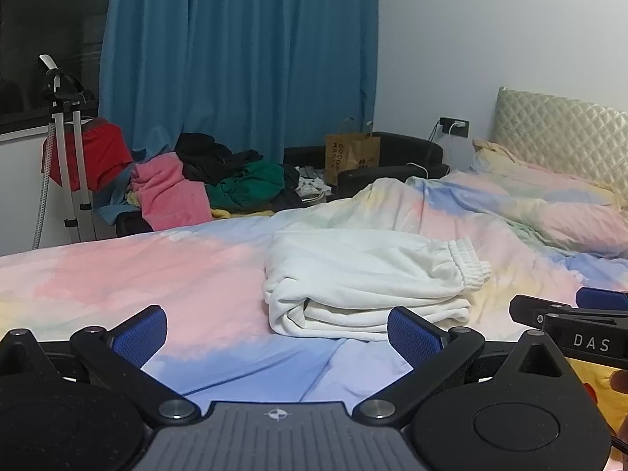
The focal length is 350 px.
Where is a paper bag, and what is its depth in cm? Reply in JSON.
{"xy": [351, 150], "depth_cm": 181.5}
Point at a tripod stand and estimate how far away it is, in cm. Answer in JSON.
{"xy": [64, 146], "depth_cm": 106.2}
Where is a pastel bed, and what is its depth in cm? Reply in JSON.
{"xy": [91, 288], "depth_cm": 54.5}
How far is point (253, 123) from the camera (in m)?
1.91
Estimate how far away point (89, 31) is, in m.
1.44
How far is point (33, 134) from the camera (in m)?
1.43
